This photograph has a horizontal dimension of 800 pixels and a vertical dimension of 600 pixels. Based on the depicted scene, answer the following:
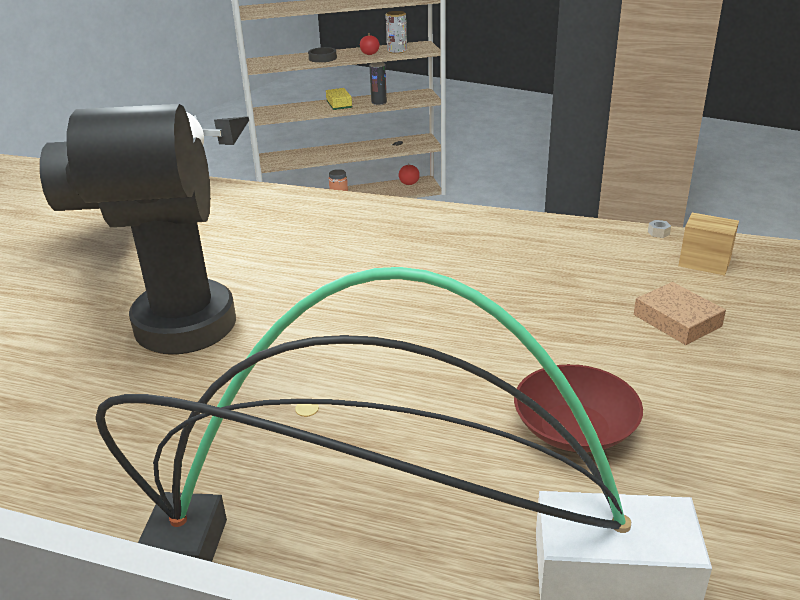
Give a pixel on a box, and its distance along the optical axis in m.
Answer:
(679, 312), 0.890 m

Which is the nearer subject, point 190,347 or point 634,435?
point 634,435

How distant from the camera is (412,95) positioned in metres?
2.76

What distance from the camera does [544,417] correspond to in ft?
1.93

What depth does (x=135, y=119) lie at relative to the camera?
736mm

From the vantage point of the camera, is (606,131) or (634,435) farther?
(606,131)

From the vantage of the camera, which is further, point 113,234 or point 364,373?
point 113,234

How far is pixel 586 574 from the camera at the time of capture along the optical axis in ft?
1.91

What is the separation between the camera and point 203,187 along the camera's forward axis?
85.1 cm

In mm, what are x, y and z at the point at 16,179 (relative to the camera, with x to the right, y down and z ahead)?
(-640, -201, 1332)

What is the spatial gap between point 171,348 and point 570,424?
0.44 meters

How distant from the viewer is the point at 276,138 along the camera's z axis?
3.40 m

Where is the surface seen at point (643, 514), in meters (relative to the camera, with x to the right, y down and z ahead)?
(0.186, 0.164, 0.609)

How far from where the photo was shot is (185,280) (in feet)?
2.87

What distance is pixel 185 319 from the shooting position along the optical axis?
891 millimetres

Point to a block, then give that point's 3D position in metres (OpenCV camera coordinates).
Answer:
(708, 243), at (0.383, -0.070, 0.989)

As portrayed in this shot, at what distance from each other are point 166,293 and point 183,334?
0.05m

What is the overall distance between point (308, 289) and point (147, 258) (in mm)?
217

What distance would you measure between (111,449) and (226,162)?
2.73 metres
